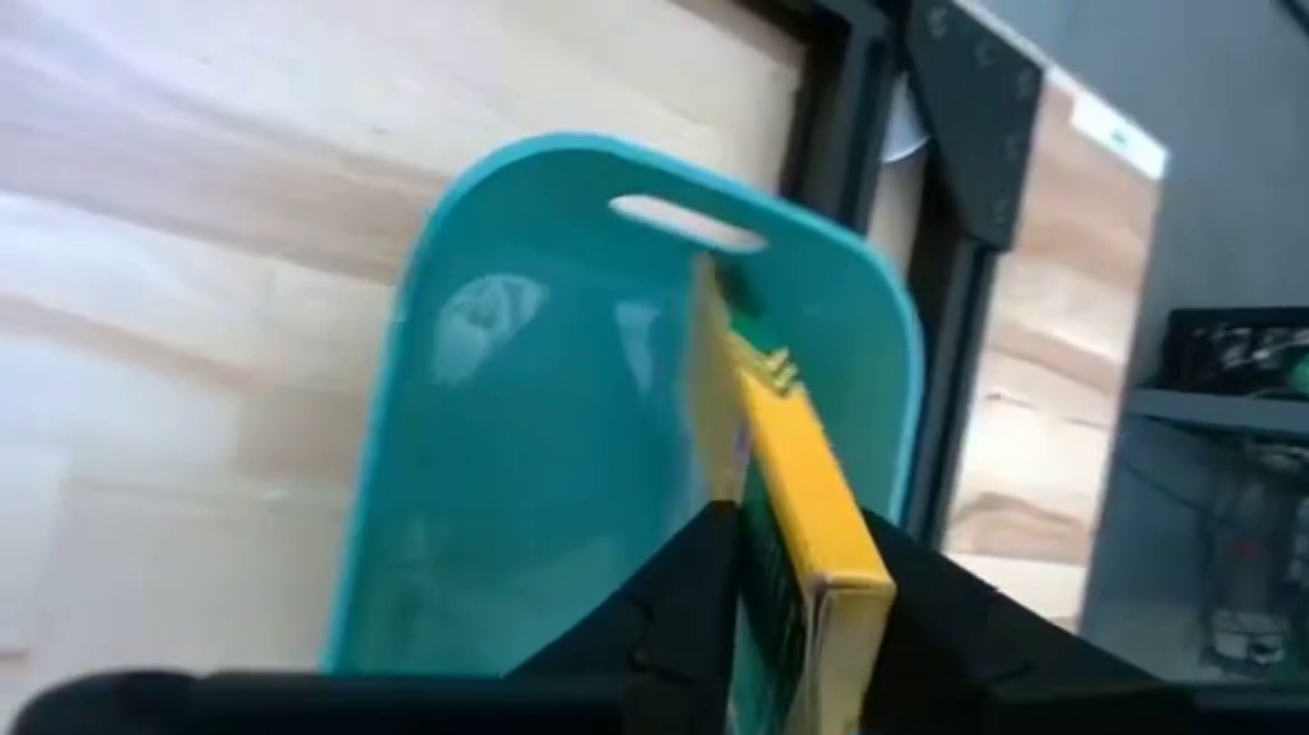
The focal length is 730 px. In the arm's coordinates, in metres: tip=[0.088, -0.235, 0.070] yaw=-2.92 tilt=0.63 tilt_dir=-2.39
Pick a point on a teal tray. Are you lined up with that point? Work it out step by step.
Teal tray: pixel (526, 425)
Going straight down, the gripper lands at: (582, 464)
Error right in the picture: about -0.014 m
Error up in the picture: about 0.010 m
Picture right, in the arm's axes = (cos(yaw), sin(yaw)) = (cos(-2.92), sin(-2.92)) = (-0.976, -0.220)
Picture up, in the arm's axes = (-sin(yaw), cos(yaw)) = (0.220, -0.976)
Move = error right * picture right + error up * picture up = -0.014 * (-0.976, -0.220) + 0.010 * (0.220, -0.976) = (0.016, -0.007) m
Target = tip + move = (0.088, -0.235) + (0.016, -0.007) = (0.104, -0.242) m
Length of the move = sqrt(0.016^2 + (-0.007)^2) = 0.017 m
Lined up (within 0.02 m)? 0.017 < 0.02, so yes
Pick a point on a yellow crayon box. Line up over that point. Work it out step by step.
Yellow crayon box: pixel (787, 537)
Going straight down, the gripper lands at: (582, 464)
Error right in the picture: about -0.015 m, after correcting for the viewing angle (in raw pixels, the point is right of the landing spot)
Error up in the picture: about 0.005 m, after correcting for the viewing angle (in raw pixels, the point is below the landing spot)
Picture right, in the arm's axes = (cos(yaw), sin(yaw)) = (cos(-2.92), sin(-2.92)) = (-0.976, -0.220)
Picture up, in the arm's axes = (-sin(yaw), cos(yaw)) = (0.220, -0.976)
Move = error right * picture right + error up * picture up = -0.015 * (-0.976, -0.220) + 0.005 * (0.220, -0.976) = (0.016, -0.002) m
Target = tip + move = (0.088, -0.235) + (0.016, -0.002) = (0.104, -0.237) m
Length of the move = sqrt(0.016^2 + (-0.002)^2) = 0.016 m
Lined up to begin with (within 0.02 m)? 0.016 < 0.02, so yes
